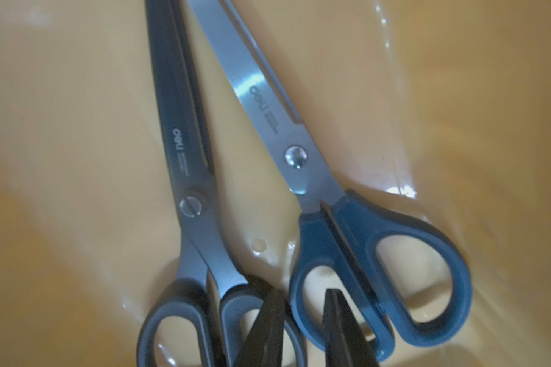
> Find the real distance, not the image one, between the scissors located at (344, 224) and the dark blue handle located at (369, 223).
Roughly 0.9 cm.
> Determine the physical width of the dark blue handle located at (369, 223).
Maybe 3.3 cm.
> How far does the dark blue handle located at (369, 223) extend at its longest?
It measures roughly 5.6 cm.
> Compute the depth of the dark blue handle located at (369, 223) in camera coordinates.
Approximately 9.3 cm.
